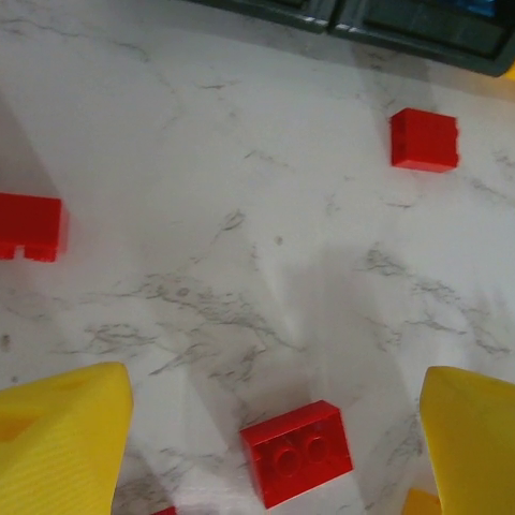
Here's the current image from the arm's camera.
With the gripper opened to 22 mm, will the small red studded plastic brick at (295, 454) fit between the fingers? Reply YES or NO.
NO
Please report the distance between the lens and the small red studded plastic brick at (295, 454). Give it in millimeters.
198 mm
